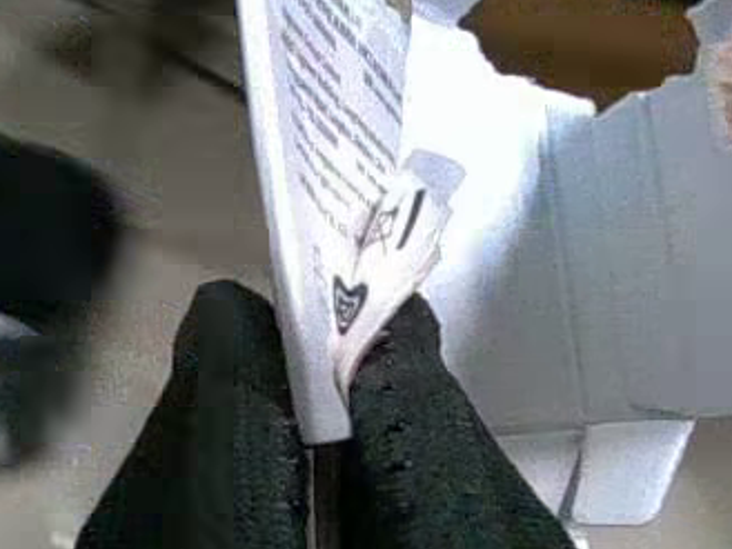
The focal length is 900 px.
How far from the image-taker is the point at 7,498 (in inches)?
33.29

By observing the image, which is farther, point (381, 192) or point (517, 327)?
point (517, 327)

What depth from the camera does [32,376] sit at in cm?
73.3

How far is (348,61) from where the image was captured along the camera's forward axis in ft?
0.35

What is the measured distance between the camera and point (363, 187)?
0.316 feet

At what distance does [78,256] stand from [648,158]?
80.6 centimetres

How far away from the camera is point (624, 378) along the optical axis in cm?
13.9

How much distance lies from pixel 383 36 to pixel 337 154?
0.113 feet

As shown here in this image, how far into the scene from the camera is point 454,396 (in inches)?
2.91

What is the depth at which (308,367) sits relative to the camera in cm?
7.1

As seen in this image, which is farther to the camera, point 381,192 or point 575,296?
point 575,296

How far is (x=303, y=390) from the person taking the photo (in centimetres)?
7.1

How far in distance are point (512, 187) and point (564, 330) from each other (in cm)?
2.4

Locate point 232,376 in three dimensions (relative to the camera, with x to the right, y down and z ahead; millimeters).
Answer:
(-10, 8, 70)

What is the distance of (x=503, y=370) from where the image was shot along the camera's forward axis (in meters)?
0.15

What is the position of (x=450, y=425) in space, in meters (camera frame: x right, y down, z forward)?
(0.006, 0.012, 0.071)

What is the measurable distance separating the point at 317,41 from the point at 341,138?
12 mm

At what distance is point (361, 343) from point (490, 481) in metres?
0.02

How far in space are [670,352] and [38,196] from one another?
0.78 metres

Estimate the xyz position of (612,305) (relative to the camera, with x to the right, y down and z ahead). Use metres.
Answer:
(0.036, 0.005, 0.141)
